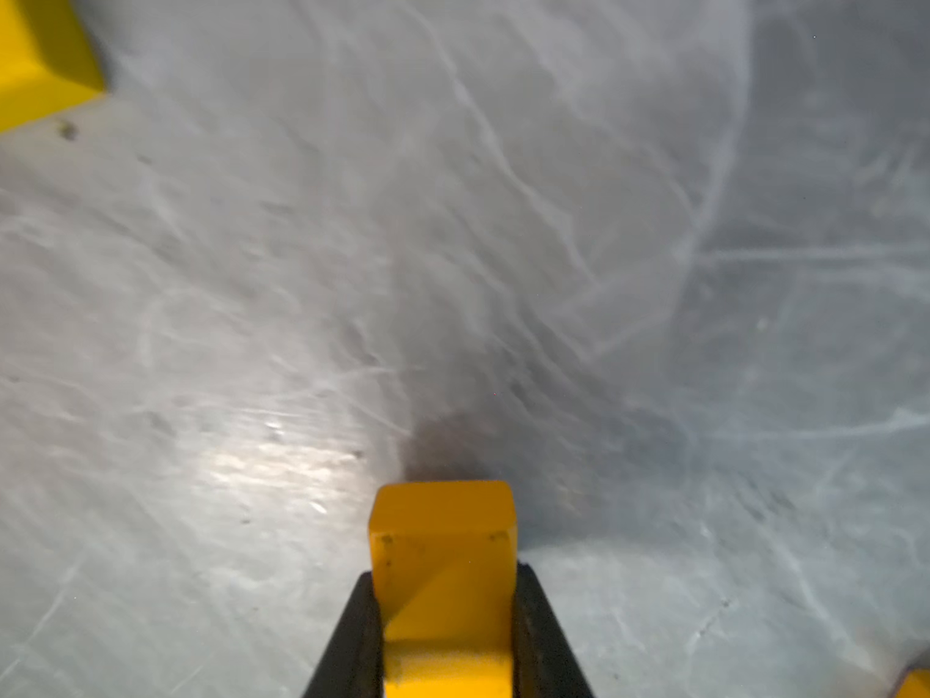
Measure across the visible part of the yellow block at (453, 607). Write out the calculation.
Real span ≈ 2.7 cm
Opposite edges: (380, 607), (511, 607)
Span in the image = 511 − 380 = 131 px
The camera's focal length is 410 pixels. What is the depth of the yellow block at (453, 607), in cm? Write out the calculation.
Distance = focal length × real span / span in the image = 410 × 2.7 / 131 = 8.5 cm
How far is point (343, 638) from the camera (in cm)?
7.3
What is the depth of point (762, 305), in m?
0.088
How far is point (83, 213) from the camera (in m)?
0.083
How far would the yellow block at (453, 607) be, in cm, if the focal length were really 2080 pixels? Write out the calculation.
Distance = focal length × real span / span in the image = 2080 × 2.7 / 131 = 42.9 cm
